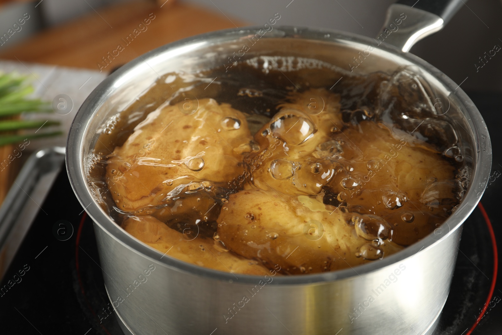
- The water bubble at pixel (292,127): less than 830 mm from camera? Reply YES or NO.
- YES
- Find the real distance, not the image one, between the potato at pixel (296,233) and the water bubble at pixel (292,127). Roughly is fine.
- 64 mm
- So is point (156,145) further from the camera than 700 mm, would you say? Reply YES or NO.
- NO
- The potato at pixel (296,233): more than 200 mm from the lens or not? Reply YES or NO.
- YES
